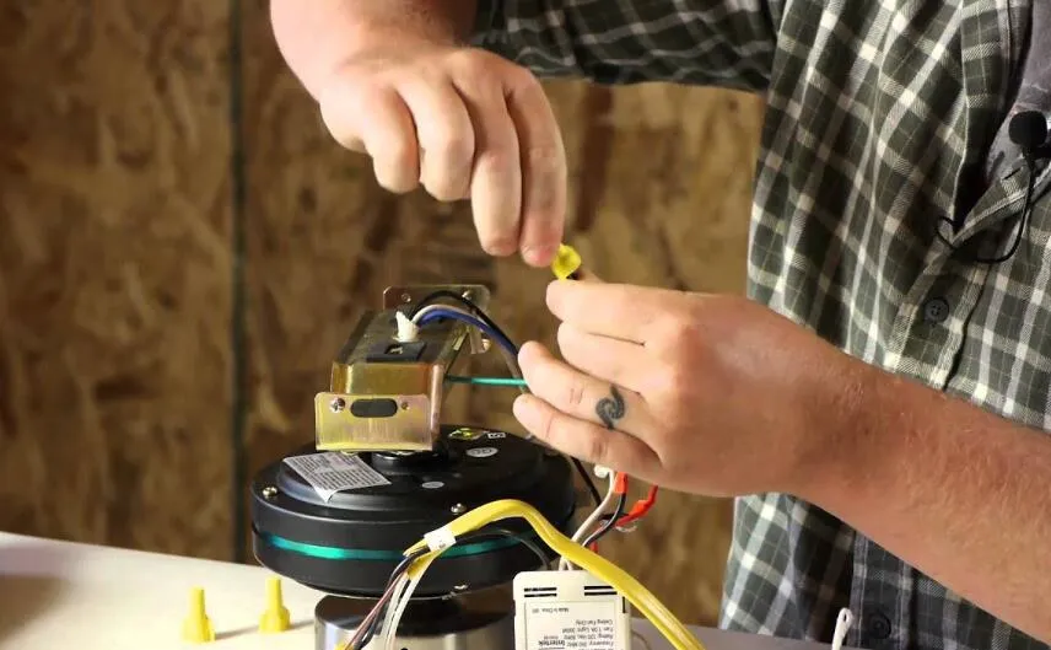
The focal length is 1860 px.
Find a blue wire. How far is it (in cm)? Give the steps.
Position in the image: (473, 323)
Opposite edges: (429, 311), (517, 348)
Apparent size = √((517 - 429)² + (348 - 311)²) = 95 px
Real size ≈ 4.3 cm
Depth = focal length · real size / apparent size = 1860 · 4.3 / 95 = 84.2 cm
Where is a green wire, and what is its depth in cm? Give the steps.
Position in the image: (486, 381)
Opposite edges: (446, 379), (524, 382)
Apparent size = √((524 - 446)² + (382 - 379)²) = 78 px
Real size ≈ 3.4 cm
Depth = focal length · real size / apparent size = 1860 · 3.4 / 78 = 81.1 cm
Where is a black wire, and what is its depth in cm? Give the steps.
Position in the image: (515, 350)
Opposite edges: (441, 289), (601, 500)
Apparent size = √((601 - 441)² + (500 - 289)²) = 265 px
Real size ≈ 12.2 cm
Depth = focal length · real size / apparent size = 1860 · 12.2 / 265 = 85.6 cm
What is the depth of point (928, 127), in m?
0.957
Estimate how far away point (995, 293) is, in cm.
91.9
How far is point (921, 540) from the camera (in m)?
0.760
